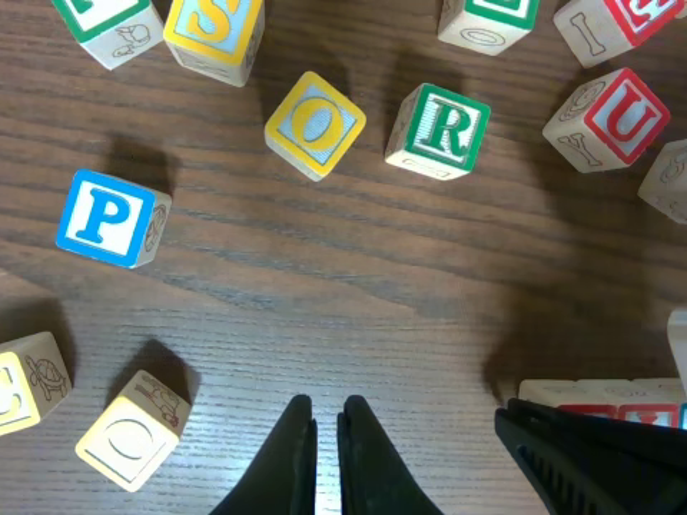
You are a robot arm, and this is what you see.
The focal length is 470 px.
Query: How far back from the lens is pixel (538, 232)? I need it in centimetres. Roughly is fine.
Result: 23 centimetres
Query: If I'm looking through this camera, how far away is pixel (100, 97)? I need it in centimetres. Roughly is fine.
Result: 19 centimetres
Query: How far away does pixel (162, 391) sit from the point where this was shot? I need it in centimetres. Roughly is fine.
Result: 20 centimetres
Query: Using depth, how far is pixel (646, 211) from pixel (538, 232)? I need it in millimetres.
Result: 57 millimetres
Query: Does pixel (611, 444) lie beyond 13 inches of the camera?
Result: nope
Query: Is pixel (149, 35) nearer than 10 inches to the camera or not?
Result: yep
